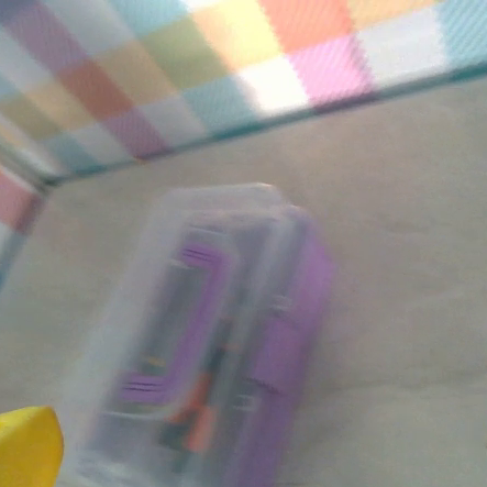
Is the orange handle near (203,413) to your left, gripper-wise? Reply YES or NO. YES.
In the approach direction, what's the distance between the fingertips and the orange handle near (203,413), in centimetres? 15.8 cm.
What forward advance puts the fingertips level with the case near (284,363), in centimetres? 21.0 cm.
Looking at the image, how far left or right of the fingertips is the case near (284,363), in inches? Right by 0.5 in.
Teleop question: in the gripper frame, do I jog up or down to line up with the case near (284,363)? Down.
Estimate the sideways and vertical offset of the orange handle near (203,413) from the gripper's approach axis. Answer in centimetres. Left by 4.6 cm and down by 15.6 cm.
